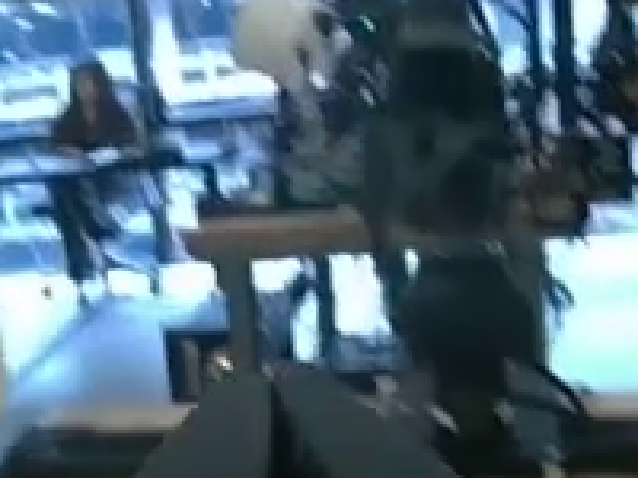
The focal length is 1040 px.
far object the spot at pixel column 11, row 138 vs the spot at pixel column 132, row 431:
spot at pixel column 11, row 138
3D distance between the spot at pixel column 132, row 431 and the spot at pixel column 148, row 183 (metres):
3.70
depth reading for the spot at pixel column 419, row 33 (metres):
0.67
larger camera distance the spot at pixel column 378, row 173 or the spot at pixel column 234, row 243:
spot at pixel column 234, row 243
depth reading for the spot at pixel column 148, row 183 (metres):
4.51
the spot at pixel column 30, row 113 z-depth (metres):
4.58
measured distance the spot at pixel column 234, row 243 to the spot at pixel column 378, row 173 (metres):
1.59
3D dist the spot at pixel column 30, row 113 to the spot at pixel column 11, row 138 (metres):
0.15
